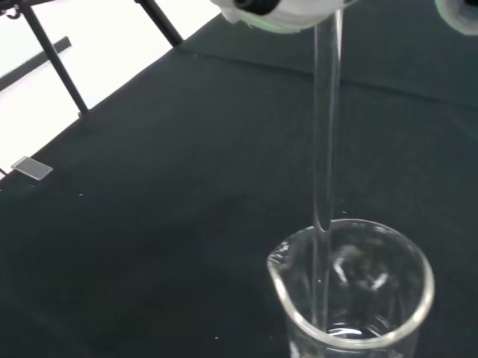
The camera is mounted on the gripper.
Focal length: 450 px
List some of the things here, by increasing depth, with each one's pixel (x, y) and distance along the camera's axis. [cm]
1. clear glass beaker: [381, 287], 23.8 cm
2. clear rectangular plate: [36, 170], 45.3 cm

